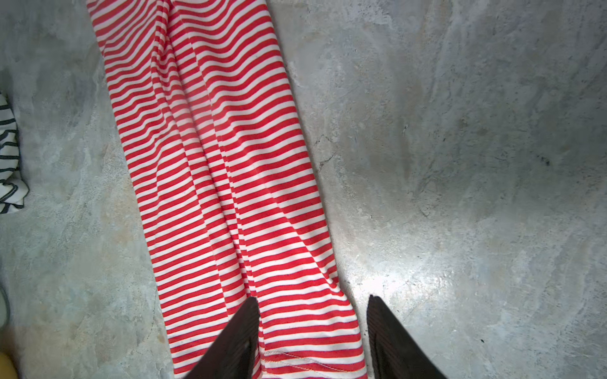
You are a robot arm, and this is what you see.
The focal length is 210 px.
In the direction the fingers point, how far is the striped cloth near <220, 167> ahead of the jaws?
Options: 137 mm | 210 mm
137 mm
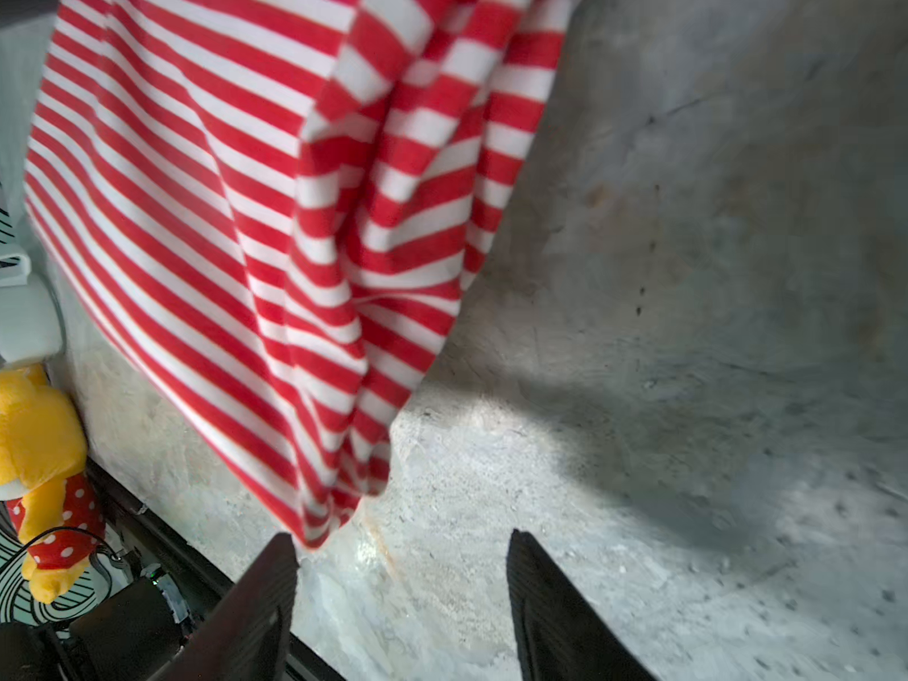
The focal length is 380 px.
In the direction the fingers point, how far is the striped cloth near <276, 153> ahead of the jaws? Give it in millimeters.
28 mm.
